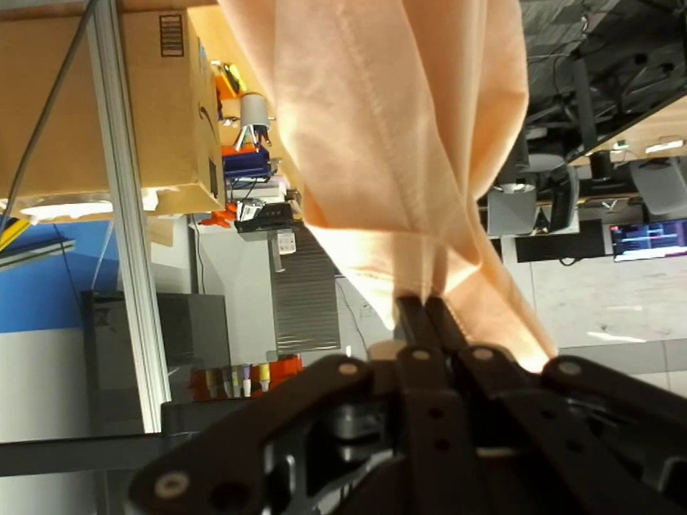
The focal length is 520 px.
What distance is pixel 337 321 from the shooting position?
349.0 centimetres

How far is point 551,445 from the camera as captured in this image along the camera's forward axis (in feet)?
0.294

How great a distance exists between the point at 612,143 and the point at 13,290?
305.7 cm

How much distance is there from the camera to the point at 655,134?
2864 millimetres

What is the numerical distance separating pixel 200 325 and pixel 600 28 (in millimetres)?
2916

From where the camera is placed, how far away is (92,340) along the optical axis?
5.801 ft

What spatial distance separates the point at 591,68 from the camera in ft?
11.511

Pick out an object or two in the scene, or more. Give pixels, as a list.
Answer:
- peach shirt (382, 129)

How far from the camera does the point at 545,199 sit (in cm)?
445.5

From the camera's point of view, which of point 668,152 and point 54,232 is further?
point 668,152

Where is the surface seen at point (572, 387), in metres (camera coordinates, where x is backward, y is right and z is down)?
(-0.116, 0.050, 0.028)

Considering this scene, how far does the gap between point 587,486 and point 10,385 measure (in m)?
1.743

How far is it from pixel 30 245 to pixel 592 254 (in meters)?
4.717

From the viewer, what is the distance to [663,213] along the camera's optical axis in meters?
3.747

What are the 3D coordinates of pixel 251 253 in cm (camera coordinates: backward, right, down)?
(-347.7, -61.5, -2.6)

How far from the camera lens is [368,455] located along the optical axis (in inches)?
4.89

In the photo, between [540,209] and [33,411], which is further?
[540,209]

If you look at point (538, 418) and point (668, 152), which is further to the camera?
point (668, 152)
